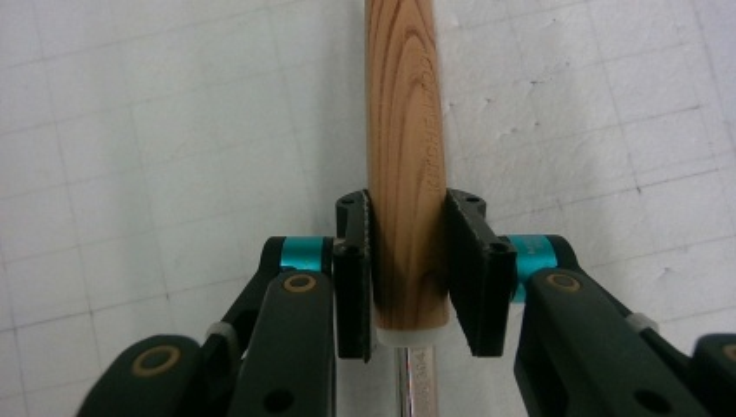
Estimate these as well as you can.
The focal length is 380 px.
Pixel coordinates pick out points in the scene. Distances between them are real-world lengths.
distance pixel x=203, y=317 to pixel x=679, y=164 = 14.8 cm
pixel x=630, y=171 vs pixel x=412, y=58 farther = pixel x=630, y=171
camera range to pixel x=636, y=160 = 11.1 cm
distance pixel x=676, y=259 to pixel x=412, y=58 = 9.6 cm
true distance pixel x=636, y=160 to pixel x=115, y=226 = 15.7 cm
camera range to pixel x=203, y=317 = 11.1 cm
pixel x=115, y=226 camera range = 11.4 cm
